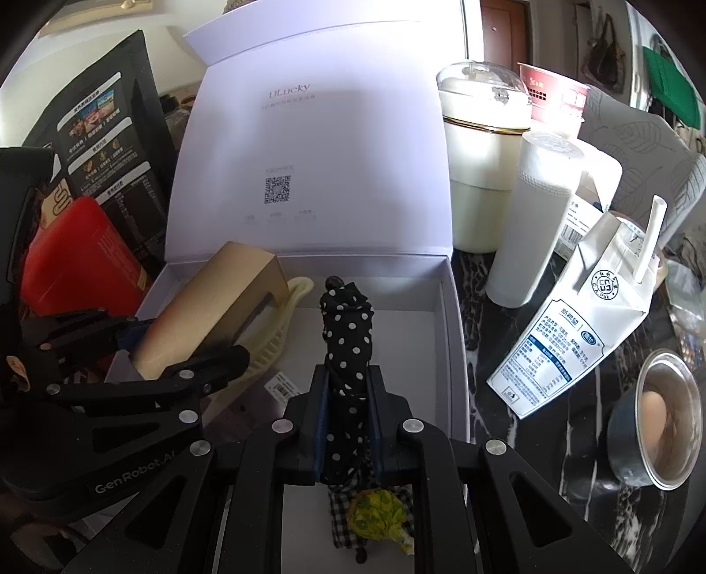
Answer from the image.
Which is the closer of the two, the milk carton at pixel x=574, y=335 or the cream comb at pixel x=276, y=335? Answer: milk carton
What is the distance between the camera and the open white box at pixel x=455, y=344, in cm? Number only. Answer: 12.7
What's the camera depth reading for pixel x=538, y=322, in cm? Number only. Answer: 9.8
